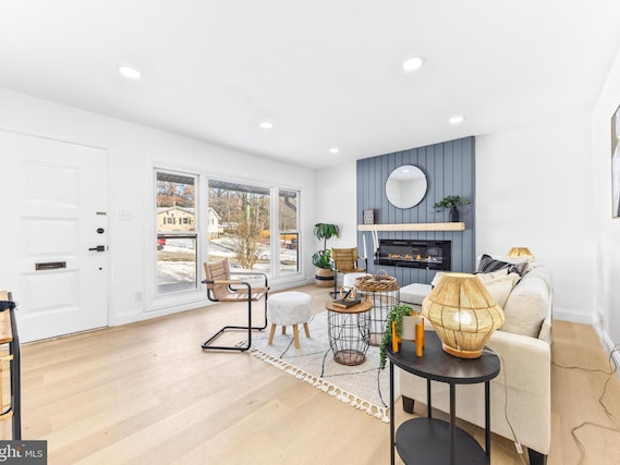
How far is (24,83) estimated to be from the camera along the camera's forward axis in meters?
2.66

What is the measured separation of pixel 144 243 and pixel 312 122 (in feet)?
8.36

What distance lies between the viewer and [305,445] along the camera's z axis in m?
1.50

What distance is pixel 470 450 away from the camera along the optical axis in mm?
1291

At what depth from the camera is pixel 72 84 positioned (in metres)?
2.65

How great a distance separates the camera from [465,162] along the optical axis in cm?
398

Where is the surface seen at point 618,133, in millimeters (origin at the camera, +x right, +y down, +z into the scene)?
(2284, -734, 2057)

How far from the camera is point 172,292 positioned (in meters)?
4.02

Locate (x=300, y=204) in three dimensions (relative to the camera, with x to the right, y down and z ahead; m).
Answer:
(-0.18, -0.57, 5.82)

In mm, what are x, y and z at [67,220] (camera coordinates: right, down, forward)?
(-2545, -126, 3142)

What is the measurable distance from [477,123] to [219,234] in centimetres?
386

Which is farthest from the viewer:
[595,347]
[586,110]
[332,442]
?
[586,110]

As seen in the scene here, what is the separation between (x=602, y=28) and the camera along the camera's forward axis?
181 centimetres

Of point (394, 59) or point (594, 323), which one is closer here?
point (394, 59)

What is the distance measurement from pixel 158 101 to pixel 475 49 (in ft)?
9.37

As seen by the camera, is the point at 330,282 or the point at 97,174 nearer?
the point at 97,174

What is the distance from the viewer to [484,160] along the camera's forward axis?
3.90 metres

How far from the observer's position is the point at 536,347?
1264 mm

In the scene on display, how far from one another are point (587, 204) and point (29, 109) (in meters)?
5.95

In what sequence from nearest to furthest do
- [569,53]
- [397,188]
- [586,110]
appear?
[569,53]
[586,110]
[397,188]

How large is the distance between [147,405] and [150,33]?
7.95ft

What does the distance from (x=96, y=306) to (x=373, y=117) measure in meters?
3.78

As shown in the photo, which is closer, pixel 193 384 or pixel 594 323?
pixel 193 384
